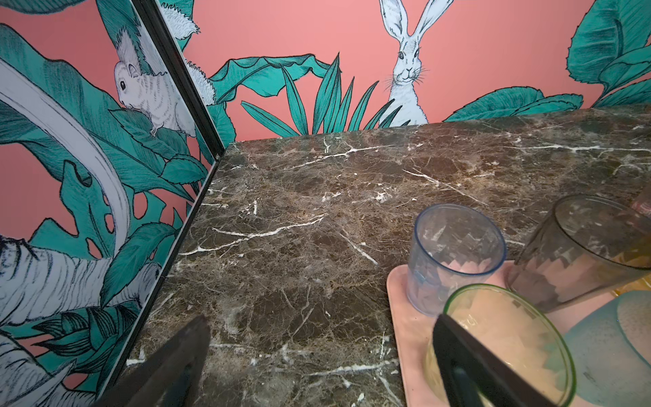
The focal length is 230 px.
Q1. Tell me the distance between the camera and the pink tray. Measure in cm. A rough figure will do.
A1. roughly 31 centimeters

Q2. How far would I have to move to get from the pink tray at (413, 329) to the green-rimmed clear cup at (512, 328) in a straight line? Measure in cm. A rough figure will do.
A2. roughly 13 centimeters

